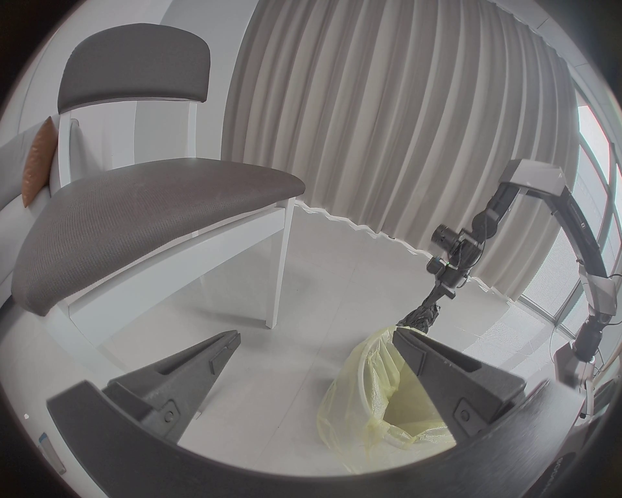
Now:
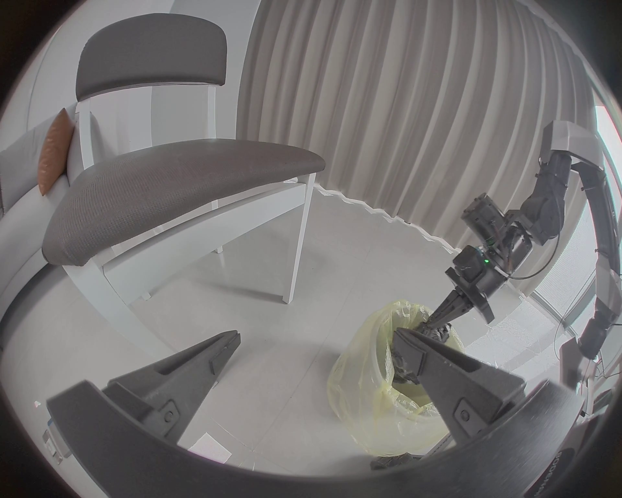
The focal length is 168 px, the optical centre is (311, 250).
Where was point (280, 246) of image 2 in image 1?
[263, 267]
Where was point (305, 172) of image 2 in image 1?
[285, 197]
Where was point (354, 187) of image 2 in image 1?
[338, 205]
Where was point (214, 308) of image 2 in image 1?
[195, 334]
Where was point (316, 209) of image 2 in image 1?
[299, 228]
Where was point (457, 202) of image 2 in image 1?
[440, 215]
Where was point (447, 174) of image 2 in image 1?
[428, 189]
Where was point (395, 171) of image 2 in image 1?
[378, 188]
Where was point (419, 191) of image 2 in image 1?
[401, 207]
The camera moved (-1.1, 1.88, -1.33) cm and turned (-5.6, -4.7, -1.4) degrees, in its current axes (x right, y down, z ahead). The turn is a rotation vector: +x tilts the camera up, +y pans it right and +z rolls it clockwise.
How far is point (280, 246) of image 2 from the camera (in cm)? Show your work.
Same point in image 1: (263, 267)
Lens distortion: small
Corrected for the turn = (263, 267) rotated by (5.6, 4.7, 1.4) degrees = (278, 249)
Shift in y = 249 − 246 = 3 px, too small to triangulate
Estimated depth ≈ 77.5 cm
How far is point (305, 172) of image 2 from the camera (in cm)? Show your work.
Same point in image 1: (285, 197)
Lens distortion: small
Corrected for the turn = (285, 197) rotated by (5.6, 4.7, 1.4) degrees = (300, 178)
Shift in y = 178 − 172 = 6 px, too small to triangulate
Estimated depth ≈ 24.4 cm
